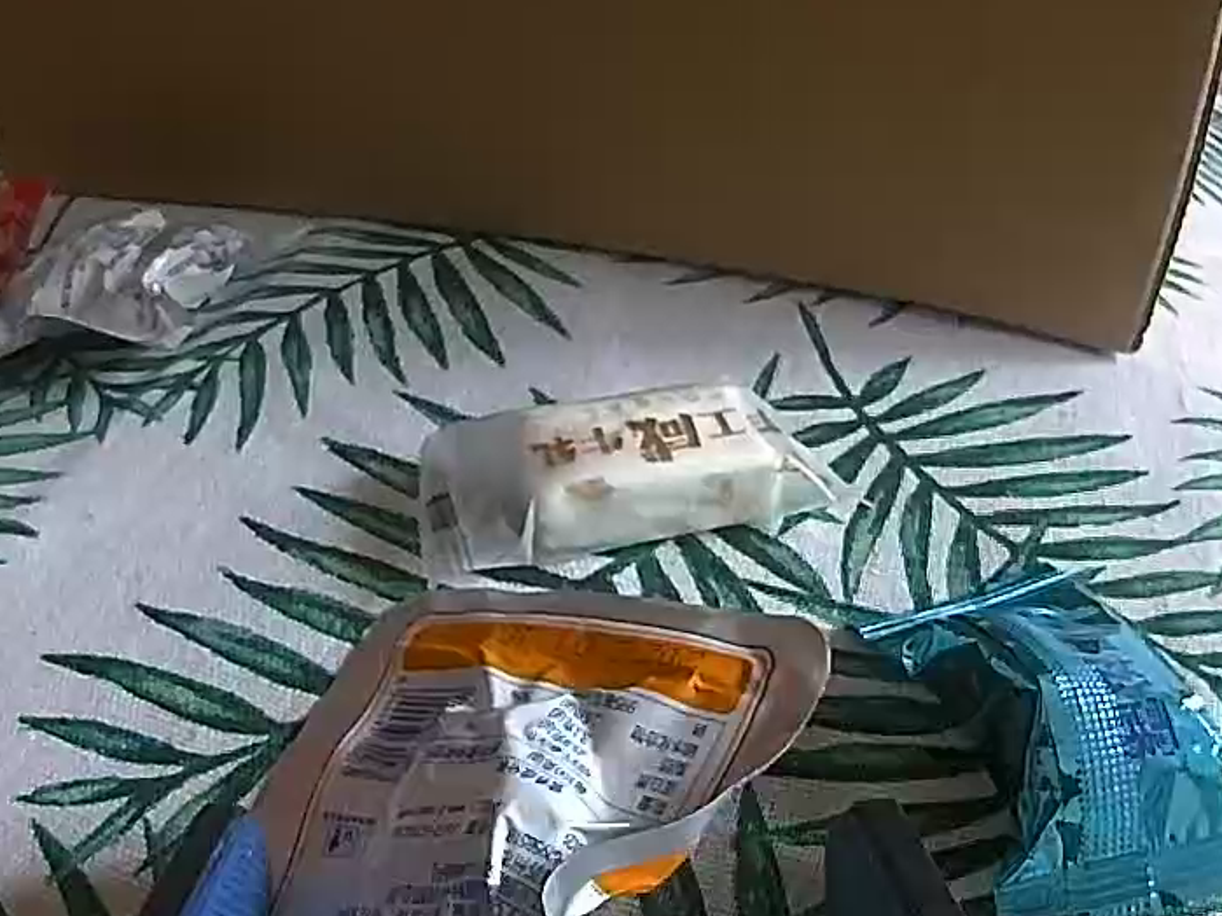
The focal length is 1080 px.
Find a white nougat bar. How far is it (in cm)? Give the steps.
Pixel: (635, 467)
Edges: (420, 506), (801, 444)
Apparent span = √((801 − 420)² + (506 − 444)²) = 386 px
Actual span ≈ 6.0 cm
Depth = focal length × actual span ÷ apparent span = 1080 × 6.0 ÷ 386 = 16.8 cm
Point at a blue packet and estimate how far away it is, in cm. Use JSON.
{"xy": [1107, 757], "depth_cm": 11.1}
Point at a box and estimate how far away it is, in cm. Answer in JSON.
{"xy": [590, 4], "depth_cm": 19.3}
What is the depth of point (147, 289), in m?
0.20
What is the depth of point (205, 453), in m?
0.19
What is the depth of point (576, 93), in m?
0.21
